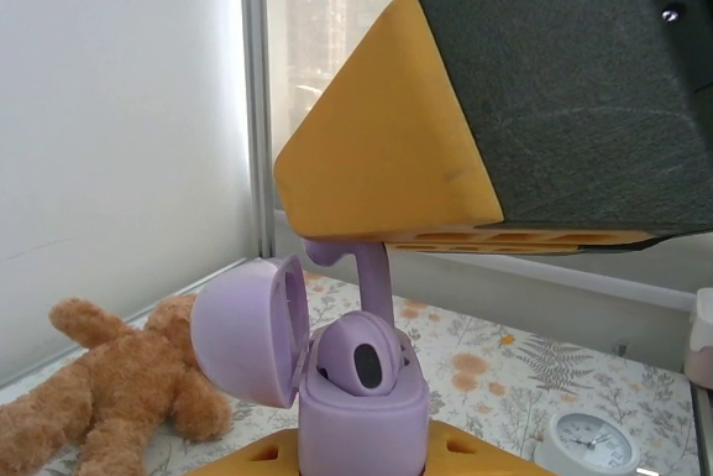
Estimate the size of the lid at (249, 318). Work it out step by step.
True size ≈ 2.2 cm
Edges: (249, 261), (249, 401)
Size in the image = 401 - 261 = 140 px
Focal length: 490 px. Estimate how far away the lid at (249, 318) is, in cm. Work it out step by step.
Distance = focal length · true size / size in the image = 490 · 2.2 / 140 = 7.7 cm
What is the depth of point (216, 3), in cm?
76.4
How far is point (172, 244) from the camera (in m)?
0.813
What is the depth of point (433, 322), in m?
0.724
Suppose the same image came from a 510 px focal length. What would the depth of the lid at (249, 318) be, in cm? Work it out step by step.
Distance = focal length · true size / size in the image = 510 · 2.2 / 140 = 8.0 cm
